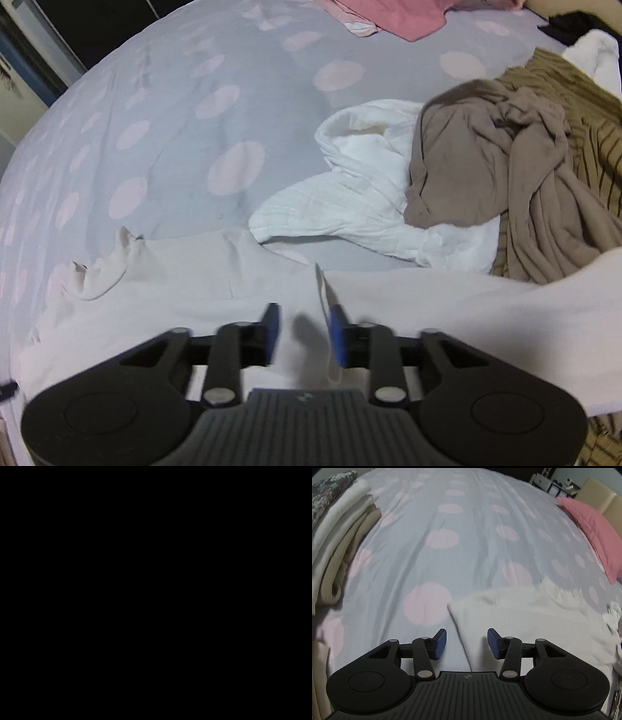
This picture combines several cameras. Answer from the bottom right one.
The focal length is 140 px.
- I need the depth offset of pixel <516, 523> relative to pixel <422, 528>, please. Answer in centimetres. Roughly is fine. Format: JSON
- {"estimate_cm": 12}
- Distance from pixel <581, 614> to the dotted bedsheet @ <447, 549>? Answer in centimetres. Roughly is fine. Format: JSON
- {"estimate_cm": 36}
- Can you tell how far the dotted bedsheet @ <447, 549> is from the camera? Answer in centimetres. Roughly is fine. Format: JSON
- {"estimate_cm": 27}
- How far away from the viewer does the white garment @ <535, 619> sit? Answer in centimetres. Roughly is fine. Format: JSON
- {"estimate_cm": 24}
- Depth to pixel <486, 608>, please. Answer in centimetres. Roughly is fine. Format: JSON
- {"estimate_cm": 23}
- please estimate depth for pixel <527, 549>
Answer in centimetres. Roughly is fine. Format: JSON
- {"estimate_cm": 34}
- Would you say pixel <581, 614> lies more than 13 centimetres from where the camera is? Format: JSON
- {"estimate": true}
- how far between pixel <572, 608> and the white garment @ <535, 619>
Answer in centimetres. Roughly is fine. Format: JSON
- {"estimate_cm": 14}
